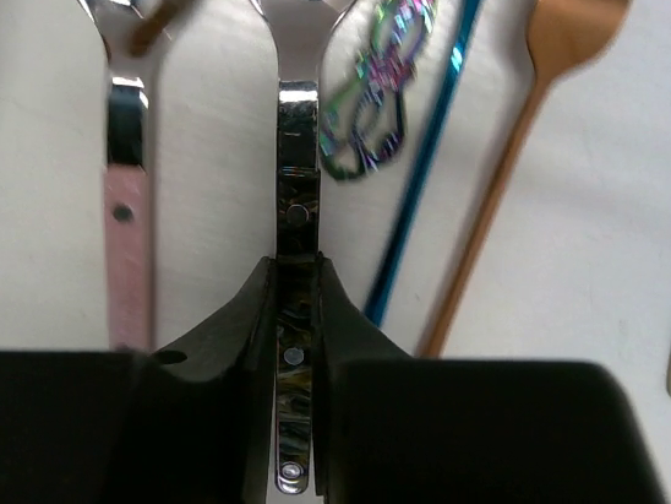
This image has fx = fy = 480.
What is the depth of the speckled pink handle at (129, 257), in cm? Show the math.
Actual size ≈ 1.3 cm
Endpoints: (105, 258), (149, 257)
Size in pixels = √((149 - 105)² + (258 - 257)²) = 44 px
Distance = focal length · actual size / size in pixels = 480 · 1.3 / 44 = 14.2 cm
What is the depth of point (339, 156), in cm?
14.0
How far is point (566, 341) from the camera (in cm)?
15.9
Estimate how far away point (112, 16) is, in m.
0.120
